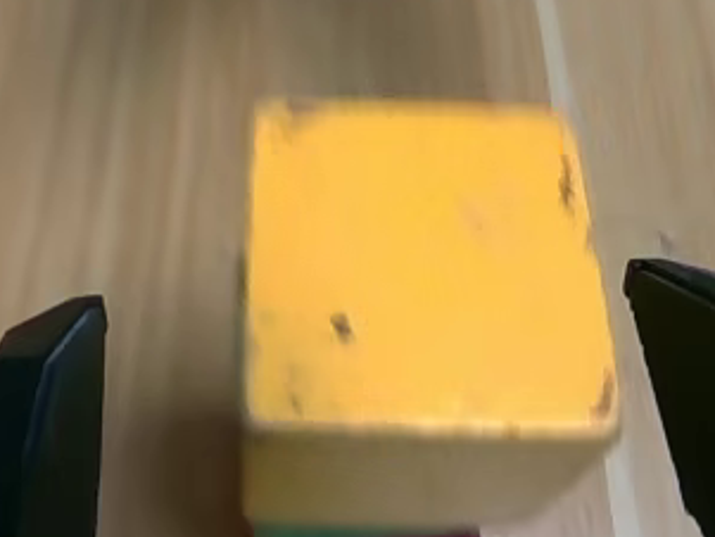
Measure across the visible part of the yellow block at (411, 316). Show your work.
Real size ≈ 4.4 cm
Endpoints: (245, 316), (606, 316)
Apparent size = 606 − 245 = 361 px
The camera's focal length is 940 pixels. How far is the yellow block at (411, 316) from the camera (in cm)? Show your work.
Depth = focal length × real size / apparent size = 940 × 4.4 / 361 = 11.5 cm
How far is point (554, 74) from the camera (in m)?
0.271
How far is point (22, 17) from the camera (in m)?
0.259
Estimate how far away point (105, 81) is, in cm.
25.3
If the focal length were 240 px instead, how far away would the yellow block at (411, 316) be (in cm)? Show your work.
Depth = focal length × real size / apparent size = 240 × 4.4 / 361 = 2.9 cm
